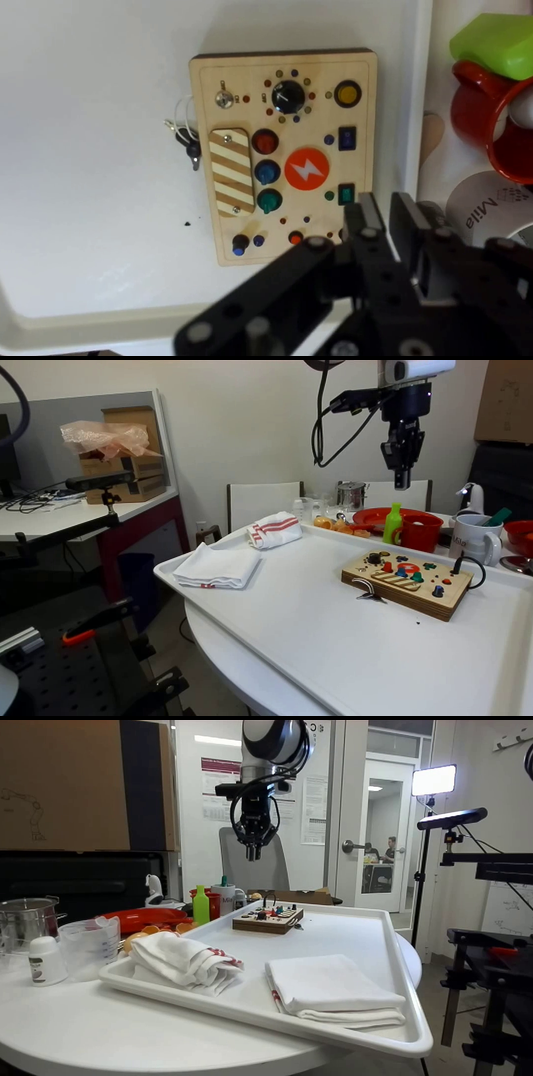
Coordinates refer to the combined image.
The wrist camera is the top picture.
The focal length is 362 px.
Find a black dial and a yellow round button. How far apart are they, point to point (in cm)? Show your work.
Black dial: at (287, 96), depth ≈ 28.5 cm
Yellow round button: at (347, 94), depth ≈ 29.7 cm
Gap in the image plane ≈ 4.8 cm
Depth gap = 29.7 - 28.5 = 1.2 cm
Total distance = √(gap in the image plane² + depth gap²) = √(4.8² + 1.2²) = 4.9 cm
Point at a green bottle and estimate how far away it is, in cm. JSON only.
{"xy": [508, 47], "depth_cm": 24.7}
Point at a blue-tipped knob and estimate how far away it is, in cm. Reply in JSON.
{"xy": [239, 246], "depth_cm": 33.1}
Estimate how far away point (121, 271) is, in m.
0.378
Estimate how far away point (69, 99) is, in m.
0.304
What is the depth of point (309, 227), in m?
0.346
